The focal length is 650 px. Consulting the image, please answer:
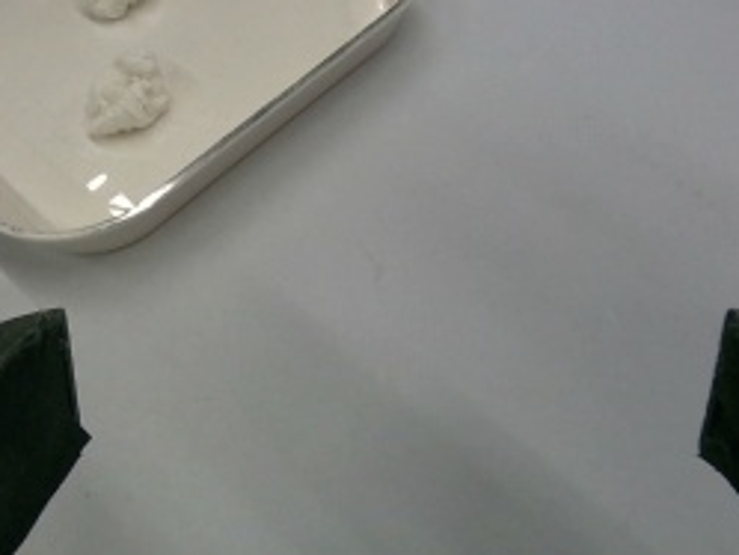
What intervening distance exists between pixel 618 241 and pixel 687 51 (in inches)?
3.06

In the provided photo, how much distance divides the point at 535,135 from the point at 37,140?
143 mm

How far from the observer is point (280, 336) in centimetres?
15.4

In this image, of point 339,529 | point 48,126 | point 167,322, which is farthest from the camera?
point 48,126

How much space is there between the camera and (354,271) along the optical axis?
0.536 feet

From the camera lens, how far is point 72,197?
0.170m

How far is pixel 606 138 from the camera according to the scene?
187 mm

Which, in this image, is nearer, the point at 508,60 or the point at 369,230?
the point at 369,230

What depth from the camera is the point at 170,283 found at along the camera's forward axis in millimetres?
161

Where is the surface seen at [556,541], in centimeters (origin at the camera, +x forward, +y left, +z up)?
(13.2, -3.8, -5.4)

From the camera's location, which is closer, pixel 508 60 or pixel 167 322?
pixel 167 322

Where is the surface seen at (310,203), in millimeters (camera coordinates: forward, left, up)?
(174, 16, 20)

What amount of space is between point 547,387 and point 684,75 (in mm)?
113

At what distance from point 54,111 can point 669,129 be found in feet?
0.586

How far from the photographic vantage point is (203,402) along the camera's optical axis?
0.476 ft

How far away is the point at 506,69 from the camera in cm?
20.0

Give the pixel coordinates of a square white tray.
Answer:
(310, 69)

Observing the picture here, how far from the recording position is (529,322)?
158 millimetres
